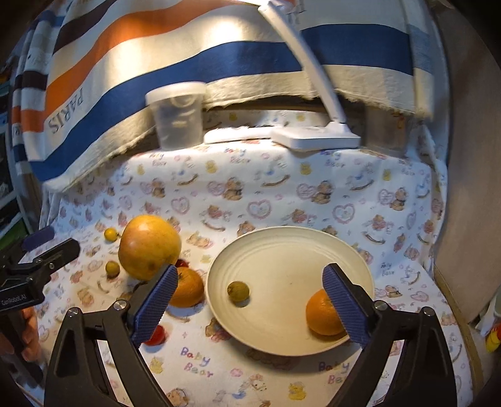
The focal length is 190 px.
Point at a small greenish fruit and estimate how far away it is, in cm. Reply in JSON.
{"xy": [238, 291], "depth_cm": 19.3}
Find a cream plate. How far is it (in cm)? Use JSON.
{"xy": [291, 247], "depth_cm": 27.0}
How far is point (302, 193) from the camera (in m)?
0.270
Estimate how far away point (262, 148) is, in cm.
25.5
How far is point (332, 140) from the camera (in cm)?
23.2
